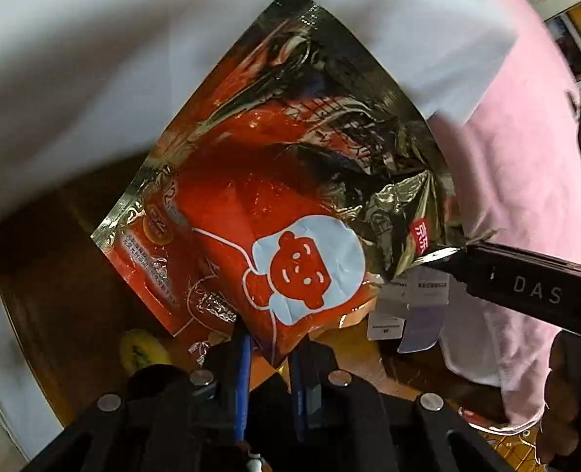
Distance, pixel [246, 222] to pixel [275, 58]?
A. 16 centimeters B. 9 centimeters C. 6 centimeters
C
In three-dimensional space, how far apart are pixel [239, 407] and pixel [206, 130]?
A. 31 centimeters B. 9 centimeters C. 5 centimeters D. 16 centimeters
B
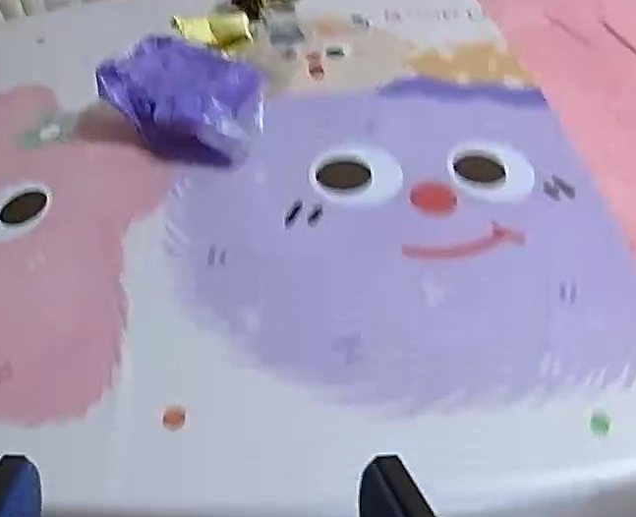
Distance, pixel [566, 265] to pixel [305, 203]?
A. 67 centimeters B. 18 centimeters C. 35 centimeters
B
In three-dimensional space, how far apart are pixel [443, 96] and pixel [104, 46]?
A. 4 centimeters B. 37 centimeters C. 18 centimeters D. 9 centimeters
B
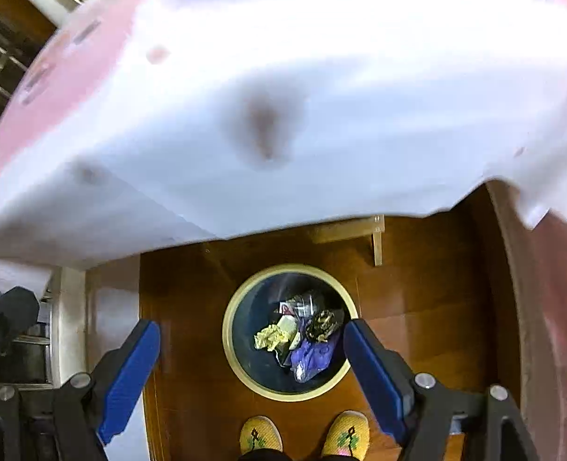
Distance, pixel [210, 398] to pixel [392, 171]?
A. 80 centimeters B. 50 centimeters
A
In three-dimensional space, how far apart are pixel [201, 291] and pixel [398, 320]?
A. 56 centimeters B. 17 centimeters C. 103 centimeters D. 30 centimeters
A
